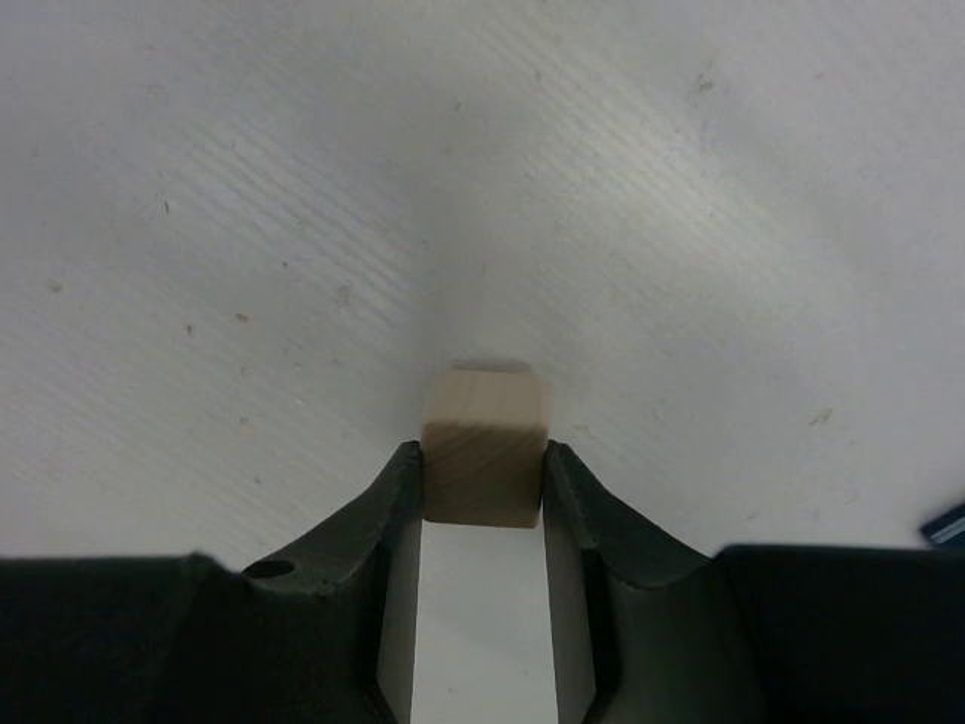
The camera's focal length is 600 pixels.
Q: I'm about to grab the tan cube. How wide is it in cm? Roughly is fine.
A: 3
Q: What is the depth value of the tan cube in cm? Roughly is fine.
A: 14
